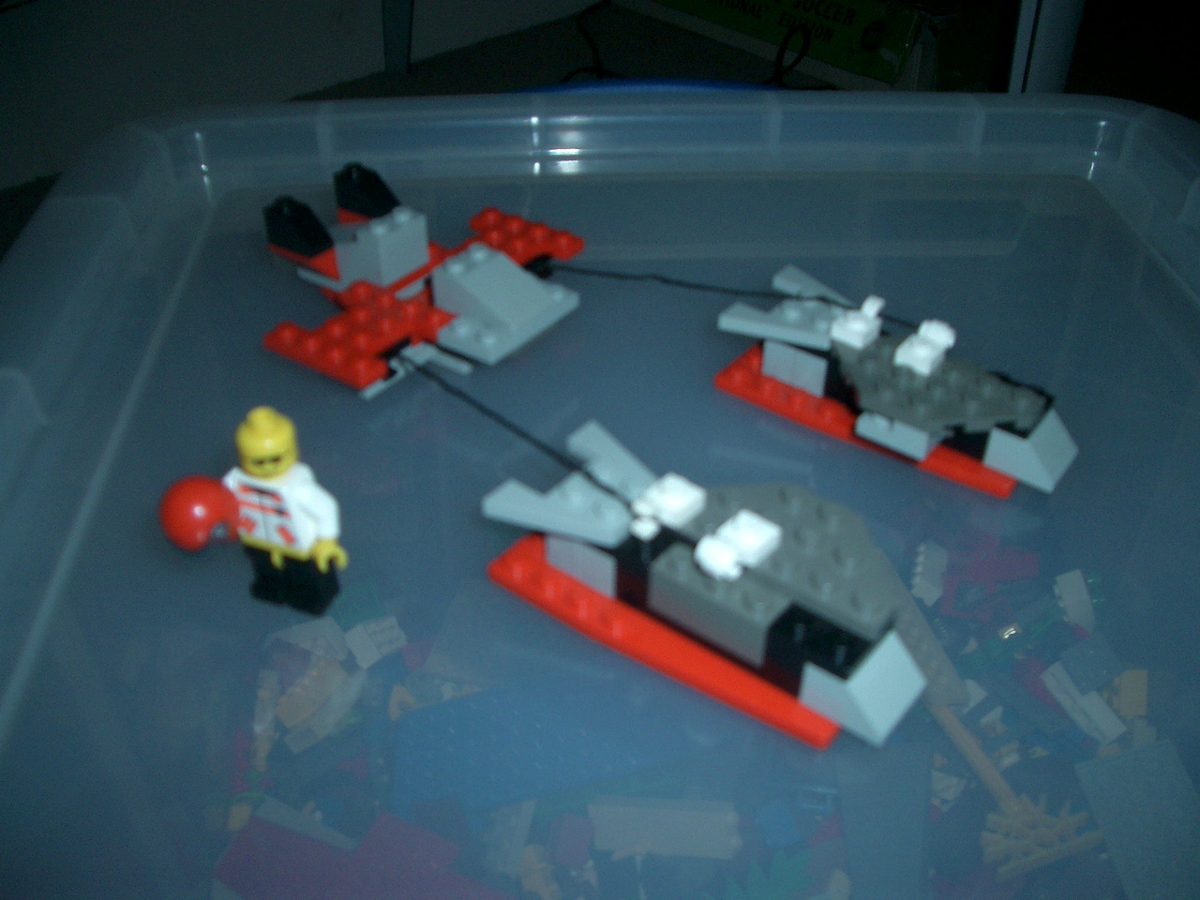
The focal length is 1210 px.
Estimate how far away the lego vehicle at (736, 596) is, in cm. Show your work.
Edge pixels: (494, 488), (923, 692)
Actual size ≈ 8.6 cm
Size in pixels = sqrt((923 - 494)^2 + (692 - 488)^2) = 475 px
Depth = focal length * actual size / size in pixels = 1210 * 8.6 / 475 = 21.9 cm
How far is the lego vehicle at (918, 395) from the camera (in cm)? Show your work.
Edge pixels: (772, 280), (1067, 469)
Actual size ≈ 7.8 cm
Size in pixels = sqrt((1067 - 772)^2 + (469 - 280)^2) = 350 px
Depth = focal length * actual size / size in pixels = 1210 * 7.8 / 350 = 27.0 cm
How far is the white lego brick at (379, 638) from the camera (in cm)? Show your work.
Edge pixels: (348, 648), (396, 619)
Actual size ≈ 2.3 cm
Size in pixels = sqrt((396 - 348)^2 + (648 - 619)^2) = 56 px
Depth = focal length * actual size / size in pixels = 1210 * 2.3 / 56 = 49.7 cm
